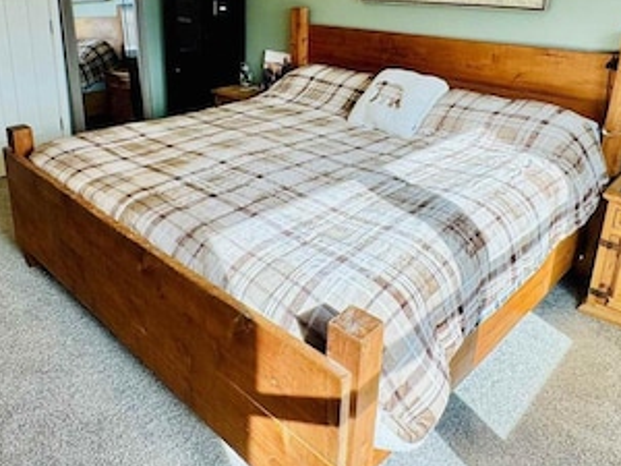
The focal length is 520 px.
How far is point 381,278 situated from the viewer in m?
1.49

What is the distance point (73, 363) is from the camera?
6.92 feet

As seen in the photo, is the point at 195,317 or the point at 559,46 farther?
the point at 559,46

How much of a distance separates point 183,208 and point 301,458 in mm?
878

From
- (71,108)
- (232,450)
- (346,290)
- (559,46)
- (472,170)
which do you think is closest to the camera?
(346,290)

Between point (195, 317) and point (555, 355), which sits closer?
point (195, 317)

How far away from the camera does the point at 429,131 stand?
2.73m

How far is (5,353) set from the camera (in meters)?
2.14

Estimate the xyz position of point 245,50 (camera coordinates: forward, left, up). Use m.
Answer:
(4.17, 0.56, 1.57)

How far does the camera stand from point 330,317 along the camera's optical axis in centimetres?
139

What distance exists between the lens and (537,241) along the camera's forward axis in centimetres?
208

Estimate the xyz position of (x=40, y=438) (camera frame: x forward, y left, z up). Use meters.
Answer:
(1.80, 0.90, -0.65)

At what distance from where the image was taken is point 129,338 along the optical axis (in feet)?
6.44

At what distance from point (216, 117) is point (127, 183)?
1.07 meters

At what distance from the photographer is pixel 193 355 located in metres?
1.65

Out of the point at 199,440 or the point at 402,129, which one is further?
the point at 402,129

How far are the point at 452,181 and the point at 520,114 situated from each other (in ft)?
2.50

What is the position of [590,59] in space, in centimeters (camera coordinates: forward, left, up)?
(254, -139, 88)

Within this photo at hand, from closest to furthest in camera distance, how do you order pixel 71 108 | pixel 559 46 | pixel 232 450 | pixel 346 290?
pixel 346 290 → pixel 232 450 → pixel 559 46 → pixel 71 108

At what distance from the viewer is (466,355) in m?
1.86

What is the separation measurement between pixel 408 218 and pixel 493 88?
1.53 m

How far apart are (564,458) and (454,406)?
0.35m

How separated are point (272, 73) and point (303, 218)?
2.54m
